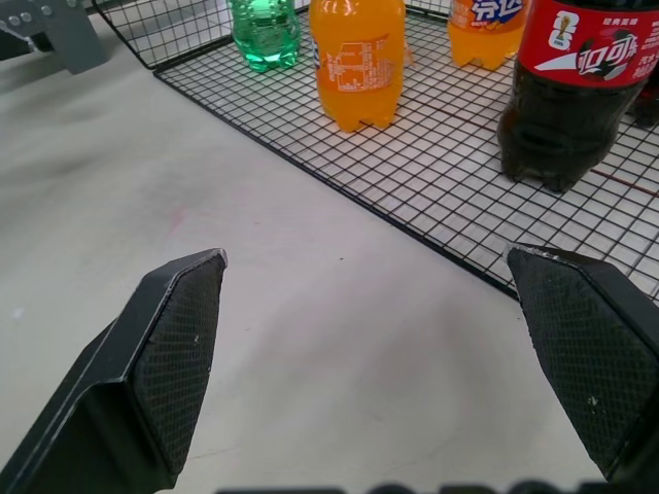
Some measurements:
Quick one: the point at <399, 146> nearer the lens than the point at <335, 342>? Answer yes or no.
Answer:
No
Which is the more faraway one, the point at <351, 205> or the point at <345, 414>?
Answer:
The point at <351, 205>
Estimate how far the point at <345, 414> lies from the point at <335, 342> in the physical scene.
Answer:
3.5 cm
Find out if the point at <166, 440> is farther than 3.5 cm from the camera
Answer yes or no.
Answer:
Yes
